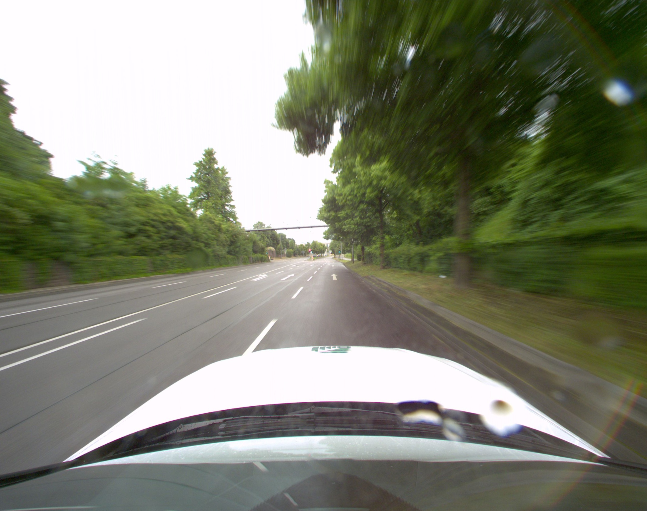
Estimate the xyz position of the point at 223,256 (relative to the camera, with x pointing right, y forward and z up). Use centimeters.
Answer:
(-1310, 3020, -26)

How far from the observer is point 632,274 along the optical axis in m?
3.39

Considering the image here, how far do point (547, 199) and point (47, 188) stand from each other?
25.3 meters

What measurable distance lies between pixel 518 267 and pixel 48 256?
18.0 metres

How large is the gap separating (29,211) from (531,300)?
18.1 m

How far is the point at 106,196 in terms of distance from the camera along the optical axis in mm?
16801

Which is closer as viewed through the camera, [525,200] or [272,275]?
[525,200]

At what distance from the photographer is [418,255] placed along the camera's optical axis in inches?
446

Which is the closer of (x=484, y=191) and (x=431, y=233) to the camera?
(x=484, y=191)

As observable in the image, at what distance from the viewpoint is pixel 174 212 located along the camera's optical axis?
21371 millimetres

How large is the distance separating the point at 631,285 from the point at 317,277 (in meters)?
15.0

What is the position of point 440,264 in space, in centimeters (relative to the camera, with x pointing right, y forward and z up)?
(429, 923, -40)

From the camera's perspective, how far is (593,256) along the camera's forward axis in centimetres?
388

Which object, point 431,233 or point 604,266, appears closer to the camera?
point 604,266

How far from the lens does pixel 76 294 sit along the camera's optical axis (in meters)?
10.3

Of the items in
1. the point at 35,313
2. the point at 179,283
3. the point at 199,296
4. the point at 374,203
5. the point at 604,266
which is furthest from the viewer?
the point at 374,203

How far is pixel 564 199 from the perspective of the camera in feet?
35.5

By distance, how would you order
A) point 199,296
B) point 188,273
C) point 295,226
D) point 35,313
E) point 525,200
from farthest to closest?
point 295,226 > point 188,273 > point 525,200 > point 199,296 > point 35,313

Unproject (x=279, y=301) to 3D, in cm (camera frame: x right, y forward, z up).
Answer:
(-164, 818, -159)

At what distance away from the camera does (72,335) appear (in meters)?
4.85

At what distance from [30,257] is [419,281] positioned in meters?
16.3

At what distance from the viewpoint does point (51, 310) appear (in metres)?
7.19

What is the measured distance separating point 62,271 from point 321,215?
18.5 m
